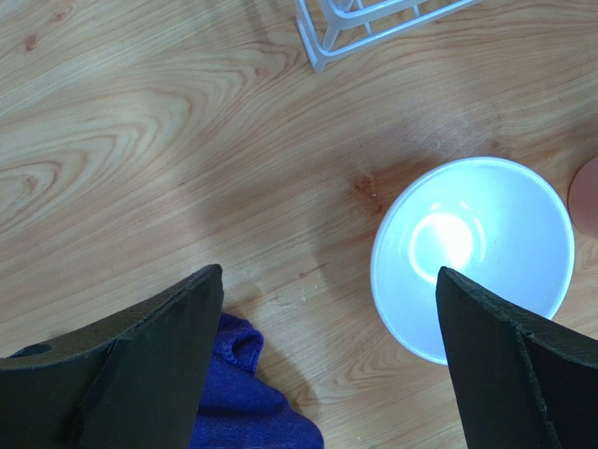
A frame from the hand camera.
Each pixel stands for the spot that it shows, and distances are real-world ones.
(1) What distance separates the point at column 456, row 316 from the point at column 274, row 211? A rough figure will do.
Solution: approx. 156 mm
(2) How far does the camera sit from the point at column 182, row 38? A rough figure will do.
Solution: approx. 240 mm
(3) the depth at the point at column 284, row 38? A rough figure will do.
Solution: approx. 242 mm
